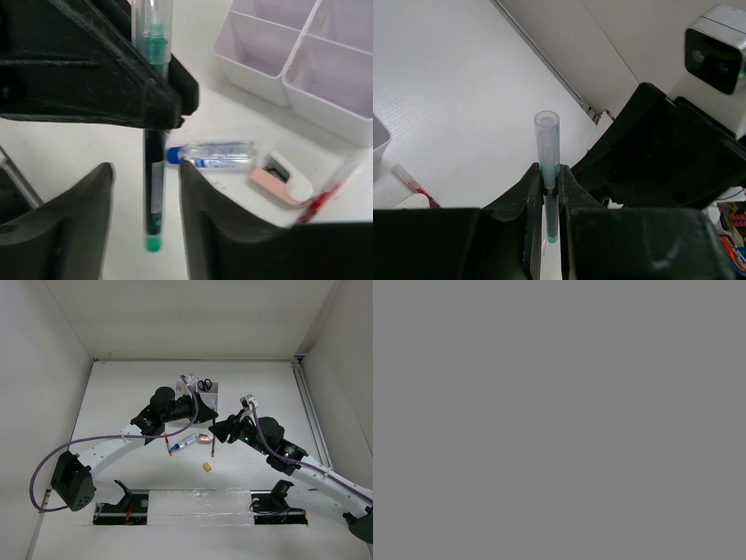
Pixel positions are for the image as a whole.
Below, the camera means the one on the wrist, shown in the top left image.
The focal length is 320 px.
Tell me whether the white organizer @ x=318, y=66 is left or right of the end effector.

right

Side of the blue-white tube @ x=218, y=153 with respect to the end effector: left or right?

right

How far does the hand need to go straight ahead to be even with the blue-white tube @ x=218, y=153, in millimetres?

134 mm

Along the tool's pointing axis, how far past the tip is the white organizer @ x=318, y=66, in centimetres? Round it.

18 cm

